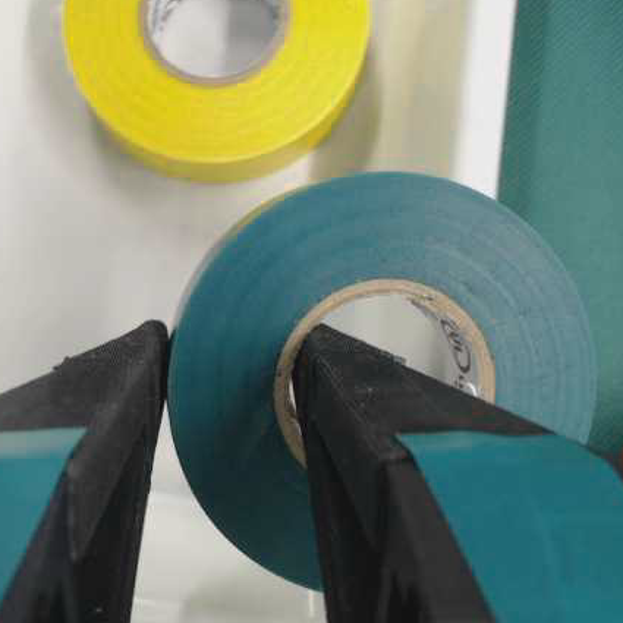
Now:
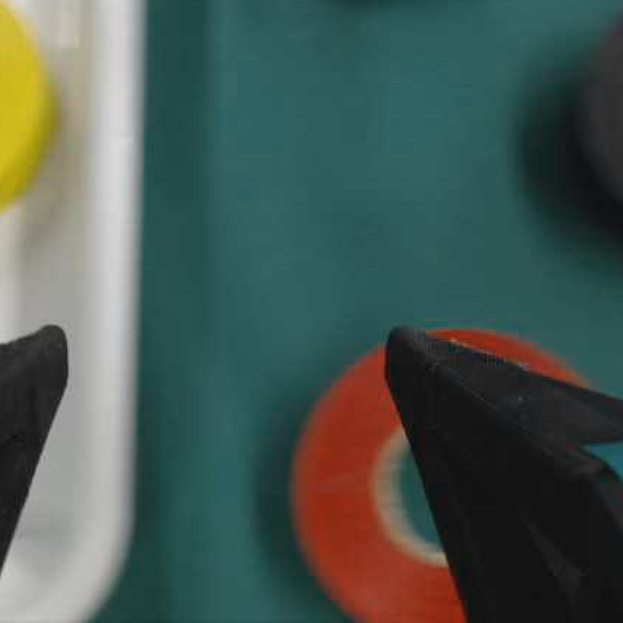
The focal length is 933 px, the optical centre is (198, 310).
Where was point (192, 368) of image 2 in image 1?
hidden
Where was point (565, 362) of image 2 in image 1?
out of view
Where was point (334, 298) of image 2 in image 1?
out of view
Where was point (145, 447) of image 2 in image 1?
hidden
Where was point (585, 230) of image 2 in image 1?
out of view
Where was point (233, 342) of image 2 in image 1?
hidden
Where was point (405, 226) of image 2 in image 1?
out of view
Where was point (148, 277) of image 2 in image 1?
hidden
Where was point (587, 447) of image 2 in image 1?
on the gripper
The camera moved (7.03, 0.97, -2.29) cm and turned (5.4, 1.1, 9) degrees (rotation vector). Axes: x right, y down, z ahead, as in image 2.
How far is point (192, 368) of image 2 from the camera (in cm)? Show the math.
Same point in image 1: hidden, so can't triangulate
Estimated depth ≈ 24.6 cm
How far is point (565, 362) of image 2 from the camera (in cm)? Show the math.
Same point in image 1: out of view, so can't triangulate
Estimated depth ≈ 23.5 cm
